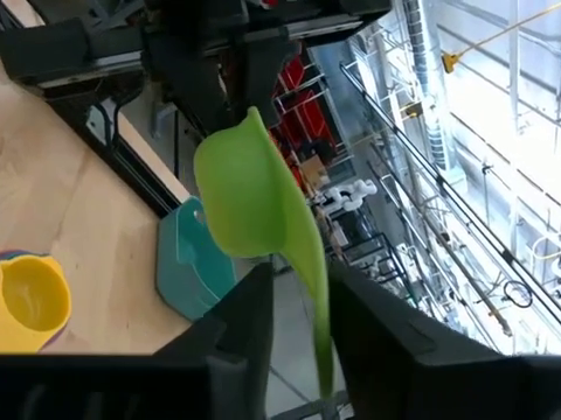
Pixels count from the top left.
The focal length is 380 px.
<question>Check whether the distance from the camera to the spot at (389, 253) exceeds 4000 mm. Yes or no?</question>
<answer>Yes</answer>
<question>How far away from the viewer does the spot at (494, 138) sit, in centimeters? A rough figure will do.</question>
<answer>Roughly 391 cm</answer>
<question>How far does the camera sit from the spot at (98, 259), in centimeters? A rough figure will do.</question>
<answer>Roughly 47 cm</answer>
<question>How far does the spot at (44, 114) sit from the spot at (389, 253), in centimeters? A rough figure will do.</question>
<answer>Roughly 489 cm</answer>
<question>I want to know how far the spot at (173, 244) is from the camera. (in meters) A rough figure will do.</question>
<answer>Roughly 0.58 m</answer>
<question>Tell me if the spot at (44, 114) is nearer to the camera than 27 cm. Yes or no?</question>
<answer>No</answer>
